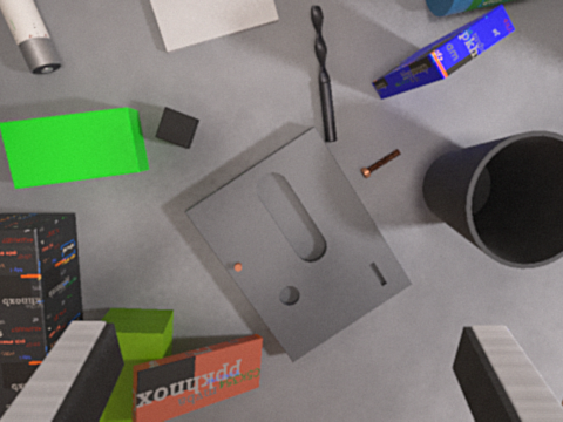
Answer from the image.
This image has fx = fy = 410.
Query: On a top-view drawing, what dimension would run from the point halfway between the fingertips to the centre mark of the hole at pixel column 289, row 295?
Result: 0.07 m
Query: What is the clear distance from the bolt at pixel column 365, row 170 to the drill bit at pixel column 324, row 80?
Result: 0.03 m
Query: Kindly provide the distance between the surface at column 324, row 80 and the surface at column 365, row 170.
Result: 0.08 m
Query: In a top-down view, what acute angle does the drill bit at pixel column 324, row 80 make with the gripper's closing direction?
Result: 82°
